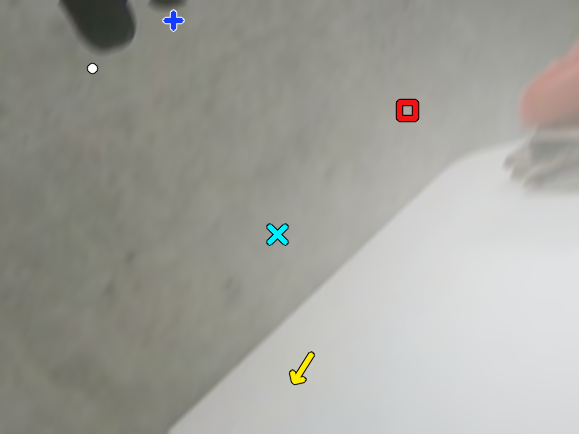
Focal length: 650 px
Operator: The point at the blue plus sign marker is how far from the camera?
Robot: 75.1 centimeters
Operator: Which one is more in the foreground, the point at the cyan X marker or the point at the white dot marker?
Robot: the point at the white dot marker
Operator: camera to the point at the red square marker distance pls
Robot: 95.5 centimeters
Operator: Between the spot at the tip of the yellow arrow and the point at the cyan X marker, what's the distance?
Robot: 22.1 centimeters
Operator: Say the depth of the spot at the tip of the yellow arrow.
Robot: 62.4 centimeters
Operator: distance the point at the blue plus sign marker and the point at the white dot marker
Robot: 11.7 centimeters
